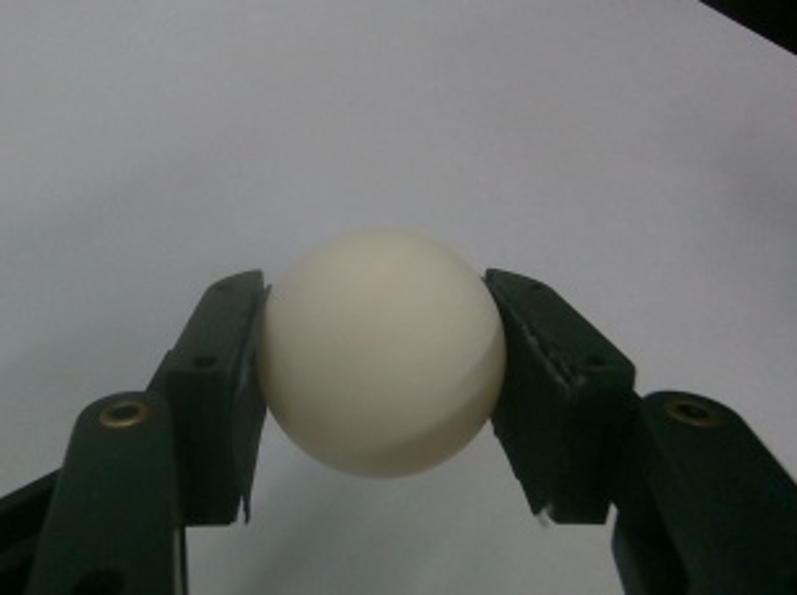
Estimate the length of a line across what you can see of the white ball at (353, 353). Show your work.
Physical size ≈ 3.3 cm
Opposite edges: (260, 353), (503, 353)
Size in pixels = 503 − 260 = 243 px
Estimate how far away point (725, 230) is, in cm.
25.7
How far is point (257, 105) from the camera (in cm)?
23.9
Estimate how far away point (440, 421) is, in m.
0.073
